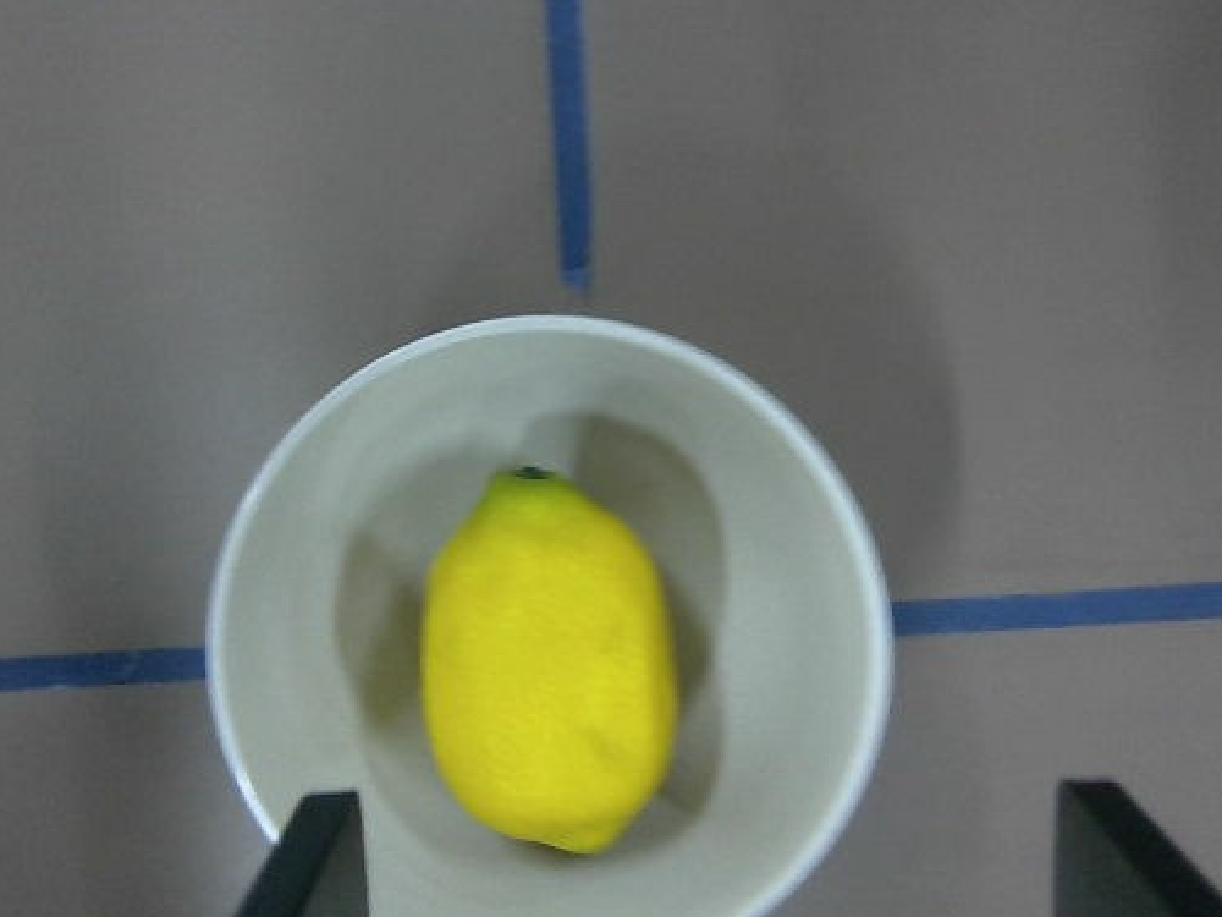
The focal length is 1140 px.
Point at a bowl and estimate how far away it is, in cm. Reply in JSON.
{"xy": [746, 517], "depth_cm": 30.2}
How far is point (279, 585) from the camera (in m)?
0.271
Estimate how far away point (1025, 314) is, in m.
0.302
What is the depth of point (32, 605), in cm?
33.0
